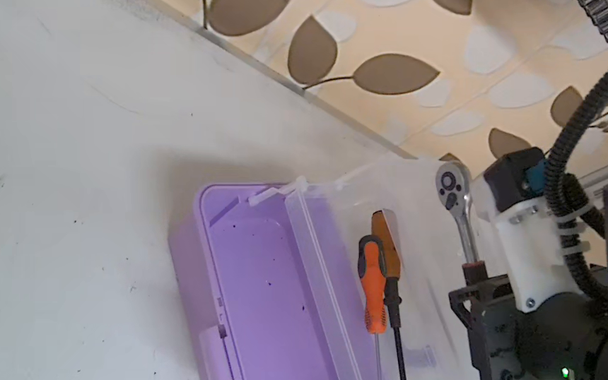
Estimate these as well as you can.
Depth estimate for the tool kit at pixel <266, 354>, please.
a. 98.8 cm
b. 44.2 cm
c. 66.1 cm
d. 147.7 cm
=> b
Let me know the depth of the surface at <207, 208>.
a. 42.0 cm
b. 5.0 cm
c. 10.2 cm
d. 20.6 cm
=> a
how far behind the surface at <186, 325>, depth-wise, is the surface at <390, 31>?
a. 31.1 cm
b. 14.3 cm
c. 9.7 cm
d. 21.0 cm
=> d
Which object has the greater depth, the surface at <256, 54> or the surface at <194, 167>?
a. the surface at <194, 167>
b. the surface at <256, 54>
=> b
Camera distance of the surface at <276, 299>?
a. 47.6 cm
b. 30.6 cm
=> a
